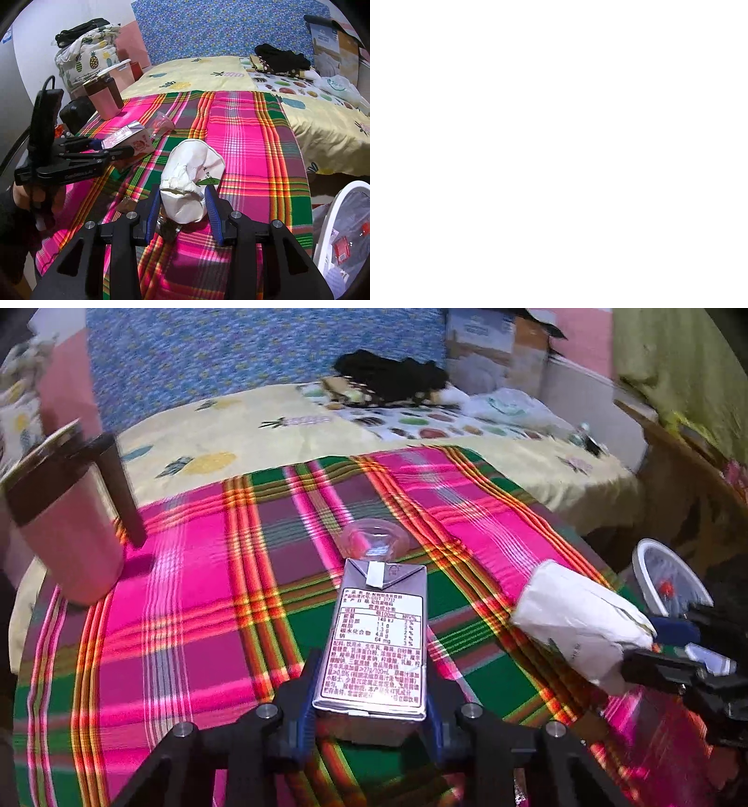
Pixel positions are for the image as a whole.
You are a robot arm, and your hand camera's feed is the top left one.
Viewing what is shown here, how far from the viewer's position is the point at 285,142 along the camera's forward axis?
0.187 m

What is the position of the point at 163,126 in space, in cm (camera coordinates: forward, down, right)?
(24.2, -4.6, -2.9)

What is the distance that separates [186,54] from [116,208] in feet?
4.489

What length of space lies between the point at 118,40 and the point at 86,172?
5.454 ft

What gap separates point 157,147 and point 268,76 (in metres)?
0.803

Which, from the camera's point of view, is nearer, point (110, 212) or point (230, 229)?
point (230, 229)

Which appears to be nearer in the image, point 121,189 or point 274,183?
point 274,183

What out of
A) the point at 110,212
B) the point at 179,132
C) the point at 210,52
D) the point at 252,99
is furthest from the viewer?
the point at 210,52

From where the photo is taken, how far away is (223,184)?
167 mm

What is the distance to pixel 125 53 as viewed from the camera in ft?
3.919

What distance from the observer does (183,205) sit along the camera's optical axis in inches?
4.41

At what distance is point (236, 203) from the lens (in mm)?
147

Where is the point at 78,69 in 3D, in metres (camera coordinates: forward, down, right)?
(0.688, -0.599, -0.736)

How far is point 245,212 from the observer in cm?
13.5

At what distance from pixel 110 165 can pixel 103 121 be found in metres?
0.216

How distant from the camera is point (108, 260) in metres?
0.118

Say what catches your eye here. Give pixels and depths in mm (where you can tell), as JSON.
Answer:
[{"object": "white bin", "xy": [328, 221]}, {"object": "crumpled paper cup", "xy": [192, 179], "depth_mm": 121}, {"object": "plaid cloth", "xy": [249, 142], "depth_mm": 203}]

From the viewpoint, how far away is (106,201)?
0.600ft
